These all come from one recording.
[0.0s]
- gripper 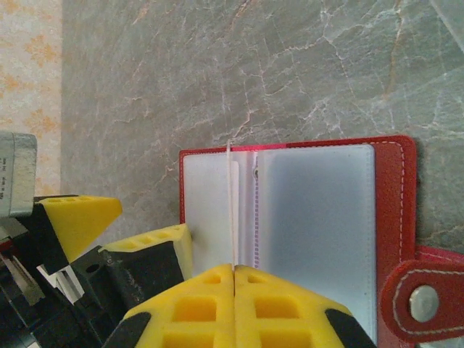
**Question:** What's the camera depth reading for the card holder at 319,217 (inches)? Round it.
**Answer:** 5 inches.

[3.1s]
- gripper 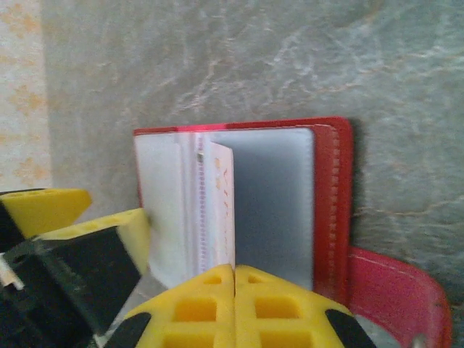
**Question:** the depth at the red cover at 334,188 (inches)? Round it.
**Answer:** 4 inches.

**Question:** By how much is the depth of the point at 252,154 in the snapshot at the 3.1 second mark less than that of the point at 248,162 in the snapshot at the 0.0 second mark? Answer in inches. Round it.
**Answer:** 2 inches.

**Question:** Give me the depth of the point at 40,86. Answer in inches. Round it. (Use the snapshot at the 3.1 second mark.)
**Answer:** 22 inches.

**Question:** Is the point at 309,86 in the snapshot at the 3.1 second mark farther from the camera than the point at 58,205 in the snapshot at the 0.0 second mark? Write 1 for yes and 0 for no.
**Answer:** 0

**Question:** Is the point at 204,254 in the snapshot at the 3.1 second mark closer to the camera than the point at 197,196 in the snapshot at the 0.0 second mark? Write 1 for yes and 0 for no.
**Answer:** 1

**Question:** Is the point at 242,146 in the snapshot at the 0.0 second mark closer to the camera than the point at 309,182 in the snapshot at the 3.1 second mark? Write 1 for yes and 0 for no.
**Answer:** 0

